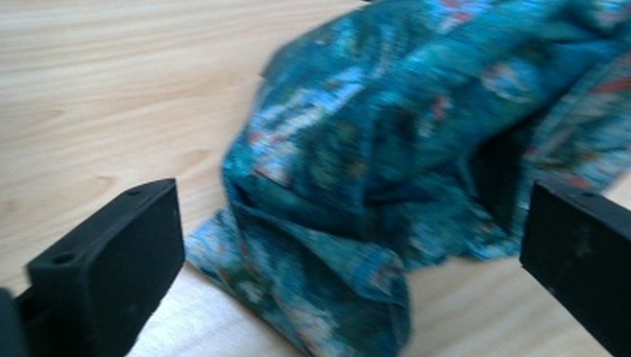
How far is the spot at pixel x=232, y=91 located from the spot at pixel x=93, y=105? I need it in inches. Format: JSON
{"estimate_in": 3.3}

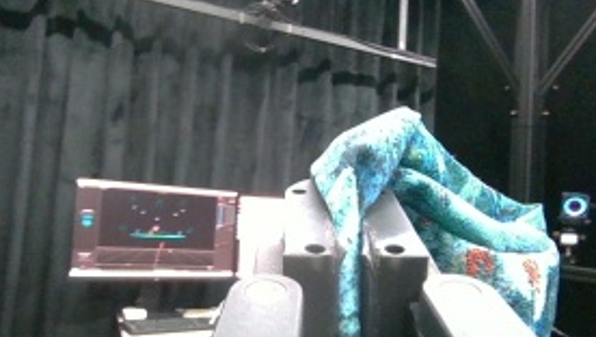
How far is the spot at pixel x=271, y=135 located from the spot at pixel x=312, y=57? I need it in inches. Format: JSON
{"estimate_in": 17.4}

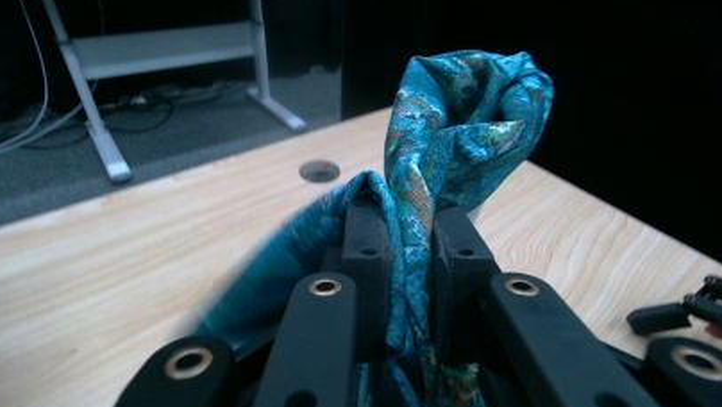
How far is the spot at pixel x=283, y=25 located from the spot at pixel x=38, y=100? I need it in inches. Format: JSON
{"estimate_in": 44.5}

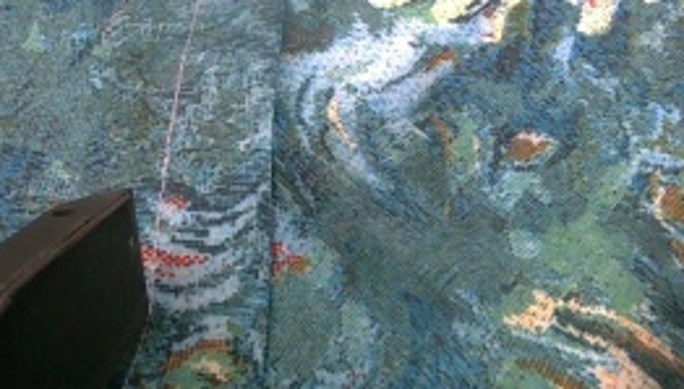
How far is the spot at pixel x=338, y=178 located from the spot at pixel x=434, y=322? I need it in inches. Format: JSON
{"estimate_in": 1.3}

